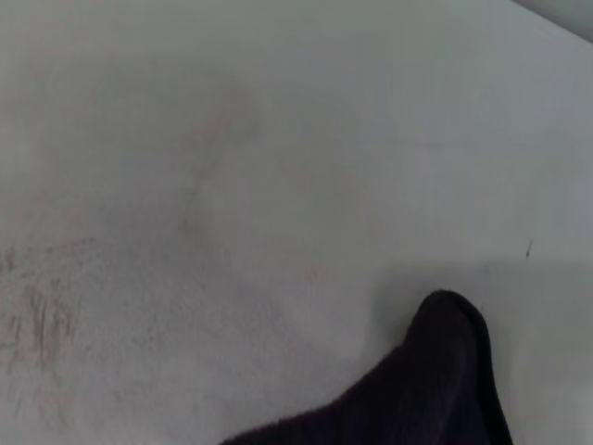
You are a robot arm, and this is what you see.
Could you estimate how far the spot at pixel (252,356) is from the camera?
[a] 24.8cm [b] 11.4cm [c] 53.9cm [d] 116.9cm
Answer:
[a] 24.8cm
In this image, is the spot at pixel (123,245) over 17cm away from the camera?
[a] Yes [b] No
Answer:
[a] Yes
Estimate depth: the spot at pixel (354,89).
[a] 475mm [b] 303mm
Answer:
[b] 303mm
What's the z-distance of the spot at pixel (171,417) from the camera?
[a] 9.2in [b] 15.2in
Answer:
[a] 9.2in
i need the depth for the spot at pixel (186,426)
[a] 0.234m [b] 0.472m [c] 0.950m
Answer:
[a] 0.234m
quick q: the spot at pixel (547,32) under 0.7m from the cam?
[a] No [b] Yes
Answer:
[b] Yes
